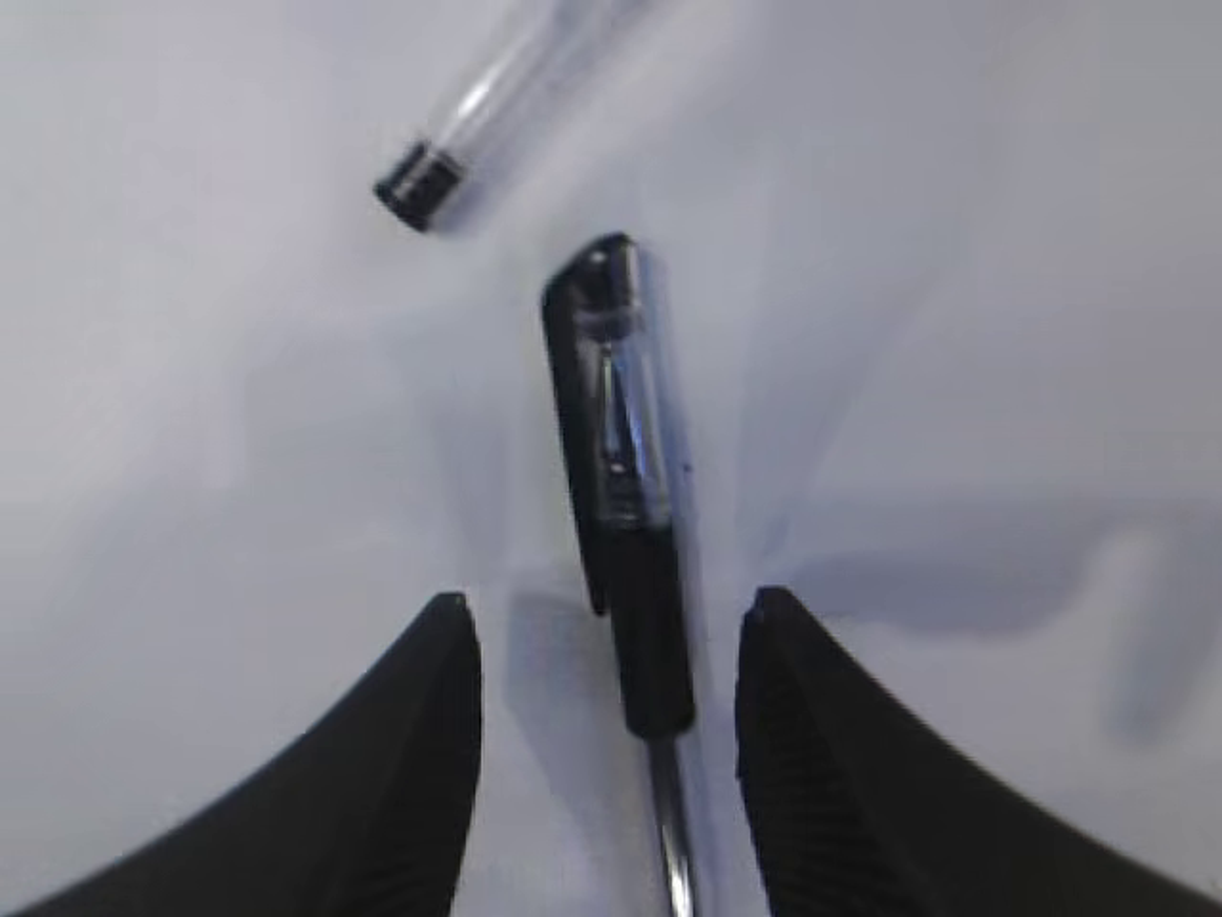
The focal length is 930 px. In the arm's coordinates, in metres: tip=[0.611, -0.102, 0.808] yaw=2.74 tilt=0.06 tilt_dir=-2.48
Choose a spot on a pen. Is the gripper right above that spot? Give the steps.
Pen: at (600, 354)
Where the gripper would land: (603, 594)
Offset right in the picture ≈ 0.000 m
Offset up in the picture ≈ 0.033 m
Picture right, in the arm's axes = (cos(yaw), sin(yaw)) = (cos(2.74), sin(2.74)) = (-0.920, 0.391)
Picture up, in the arm's axes = (-sin(yaw), cos(yaw)) = (-0.391, -0.920)
Move = offset right × picture right + offset up × picture up = 0.000 × (-0.920, 0.391) + 0.033 × (-0.391, -0.920) = (-0.013, -0.030) m
Goal = tip + move = (0.611, -0.102) + (-0.013, -0.030) = (0.598, -0.132) m
Distance to move = √((-0.013)² + (-0.030)²) = 0.033 m
Lined up (within 0.02 m)? 0.033 ≥ 0.02, so no
